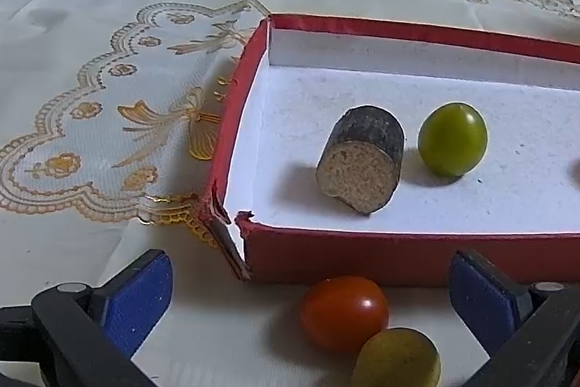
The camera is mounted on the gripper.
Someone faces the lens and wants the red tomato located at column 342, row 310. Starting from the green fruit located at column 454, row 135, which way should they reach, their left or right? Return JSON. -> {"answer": "right"}
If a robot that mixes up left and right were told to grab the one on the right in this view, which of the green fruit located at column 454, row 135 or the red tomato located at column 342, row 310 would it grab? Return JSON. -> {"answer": "the red tomato"}
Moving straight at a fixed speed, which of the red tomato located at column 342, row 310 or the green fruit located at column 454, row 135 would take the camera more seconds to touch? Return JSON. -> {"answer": "the green fruit"}
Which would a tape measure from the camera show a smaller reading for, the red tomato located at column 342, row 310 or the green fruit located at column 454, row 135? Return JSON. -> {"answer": "the red tomato"}
